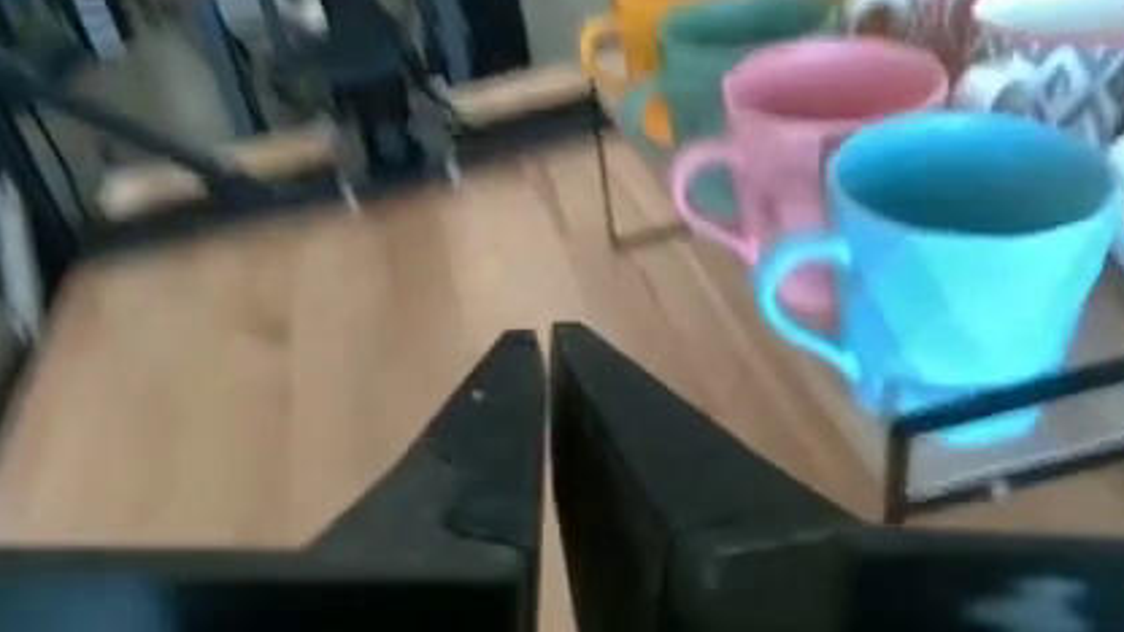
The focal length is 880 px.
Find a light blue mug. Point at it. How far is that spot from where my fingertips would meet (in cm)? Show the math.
Where the fingertips would meet: at (534, 382), depth ~ 10.9 cm
Light blue mug: at (976, 214), depth ~ 33.4 cm
Forward = object depth - fingertip depth = 33.4 - 10.9 = 22.5 cm
Right of the fingertips ~ 19.1 cm
Down from the fingertips ~ -2.5 cm
Distance = sqrt(forward**2 + right**2 + down**2) = sqrt(22.5**2 + 19.1**2 + (-2.5)**2) = 29.6 cm
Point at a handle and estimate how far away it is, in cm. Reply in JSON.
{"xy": [803, 249], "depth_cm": 30.6}
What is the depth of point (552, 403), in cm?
9.1
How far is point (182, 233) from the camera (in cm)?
90.7
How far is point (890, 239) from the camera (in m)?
0.29
